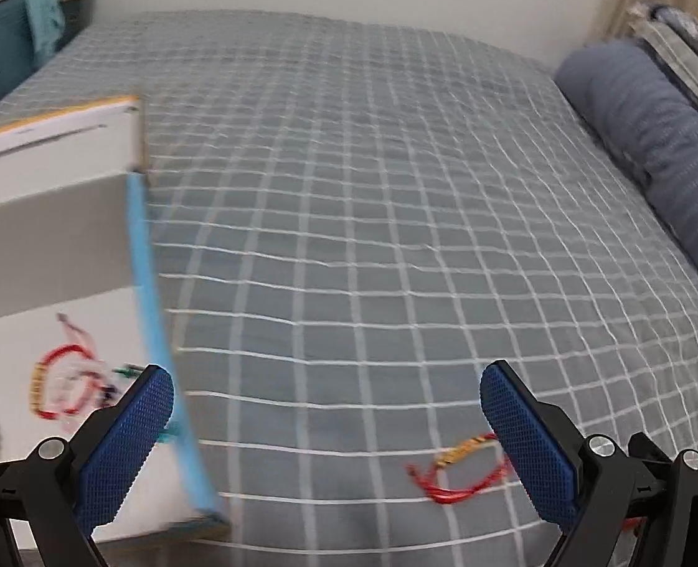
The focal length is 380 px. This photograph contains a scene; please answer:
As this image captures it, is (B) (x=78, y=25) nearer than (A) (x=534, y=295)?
No

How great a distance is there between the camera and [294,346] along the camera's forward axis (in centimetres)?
30.3

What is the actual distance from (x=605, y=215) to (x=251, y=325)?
24.01 inches

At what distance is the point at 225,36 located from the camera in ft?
2.581

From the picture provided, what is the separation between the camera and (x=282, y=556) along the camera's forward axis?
199mm

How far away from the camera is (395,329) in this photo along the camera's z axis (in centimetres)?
33.0

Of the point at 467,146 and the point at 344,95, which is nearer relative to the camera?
the point at 467,146

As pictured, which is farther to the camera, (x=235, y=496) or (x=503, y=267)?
(x=503, y=267)

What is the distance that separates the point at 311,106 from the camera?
63.2 centimetres

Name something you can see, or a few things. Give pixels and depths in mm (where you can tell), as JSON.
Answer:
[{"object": "blue bolster pillow", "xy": [690, 168]}, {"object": "open white box", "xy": [17, 255], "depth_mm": 222}, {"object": "grey checked cover", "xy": [360, 180], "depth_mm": 488}]

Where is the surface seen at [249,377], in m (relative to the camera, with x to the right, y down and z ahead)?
(-0.075, 0.072, 0.277)

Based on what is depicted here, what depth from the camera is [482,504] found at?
0.238 metres

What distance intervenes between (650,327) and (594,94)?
71.0cm

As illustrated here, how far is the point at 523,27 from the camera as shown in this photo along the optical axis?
94.0 cm

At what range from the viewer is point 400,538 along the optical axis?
0.217 m

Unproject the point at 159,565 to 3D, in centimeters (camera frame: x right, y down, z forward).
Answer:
(-11.8, 18.6, 17.5)

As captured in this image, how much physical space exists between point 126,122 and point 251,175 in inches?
7.27

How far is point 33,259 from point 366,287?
30.1 cm
